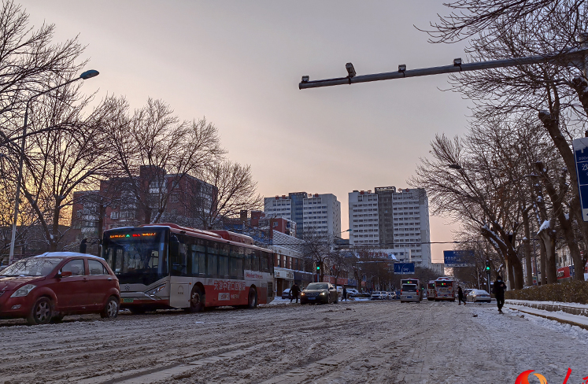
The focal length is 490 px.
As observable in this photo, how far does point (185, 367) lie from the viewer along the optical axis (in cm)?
531

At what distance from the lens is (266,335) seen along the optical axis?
362 inches

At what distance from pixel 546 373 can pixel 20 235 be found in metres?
47.3

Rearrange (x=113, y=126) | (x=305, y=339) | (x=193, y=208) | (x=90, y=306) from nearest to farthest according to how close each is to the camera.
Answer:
1. (x=305, y=339)
2. (x=90, y=306)
3. (x=113, y=126)
4. (x=193, y=208)

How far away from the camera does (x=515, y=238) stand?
4169 centimetres

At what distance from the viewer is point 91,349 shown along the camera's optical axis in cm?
667

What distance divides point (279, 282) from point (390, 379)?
69962mm

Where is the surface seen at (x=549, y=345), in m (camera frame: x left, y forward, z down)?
(-4.06, 7.90, 2.45)

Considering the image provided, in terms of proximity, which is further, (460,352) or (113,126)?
(113,126)

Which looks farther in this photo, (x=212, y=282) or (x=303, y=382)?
(x=212, y=282)

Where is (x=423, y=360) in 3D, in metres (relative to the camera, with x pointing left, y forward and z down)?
(-1.63, 6.21, 2.12)

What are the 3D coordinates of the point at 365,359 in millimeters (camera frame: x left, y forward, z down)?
(-916, 6328, 2144)

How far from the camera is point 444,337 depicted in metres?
9.31

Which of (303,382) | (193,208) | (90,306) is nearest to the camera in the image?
(303,382)

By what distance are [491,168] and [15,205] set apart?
26365mm

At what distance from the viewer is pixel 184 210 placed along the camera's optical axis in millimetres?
40654

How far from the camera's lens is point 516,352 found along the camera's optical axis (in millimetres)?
7080

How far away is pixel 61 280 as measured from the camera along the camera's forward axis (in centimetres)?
1185

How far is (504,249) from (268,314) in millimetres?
25236

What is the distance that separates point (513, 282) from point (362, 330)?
34.9m

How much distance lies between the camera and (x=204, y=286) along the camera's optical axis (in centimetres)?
1986

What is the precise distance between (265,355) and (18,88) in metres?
17.3

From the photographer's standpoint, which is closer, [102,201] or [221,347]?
[221,347]
